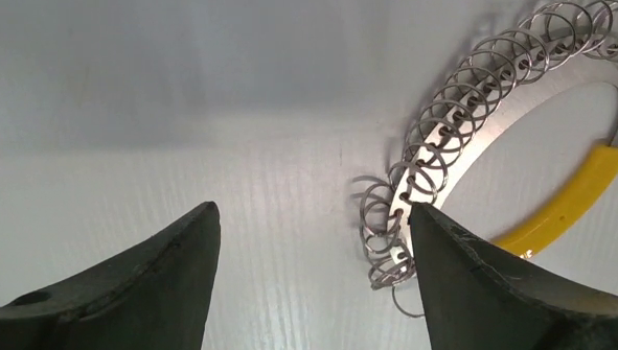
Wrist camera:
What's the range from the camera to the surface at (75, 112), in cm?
16.0 cm.

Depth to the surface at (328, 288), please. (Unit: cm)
21.3 cm.

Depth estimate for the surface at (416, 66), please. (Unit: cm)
17.1 cm.

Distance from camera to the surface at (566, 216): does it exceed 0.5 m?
No.

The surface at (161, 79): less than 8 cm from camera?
No.

